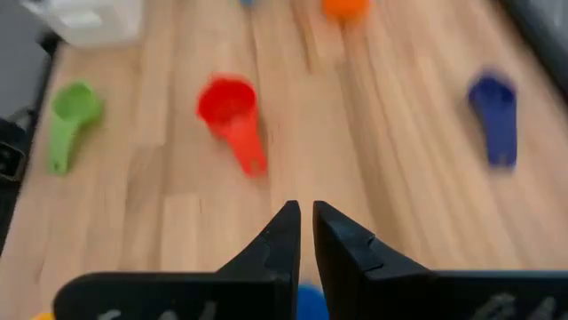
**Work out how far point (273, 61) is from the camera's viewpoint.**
447 mm

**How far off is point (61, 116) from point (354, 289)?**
477 mm

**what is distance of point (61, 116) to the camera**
405 mm

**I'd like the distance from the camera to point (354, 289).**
68 mm

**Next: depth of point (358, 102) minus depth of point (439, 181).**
55 mm

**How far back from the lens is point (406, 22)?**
463 mm

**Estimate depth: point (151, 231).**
350 mm

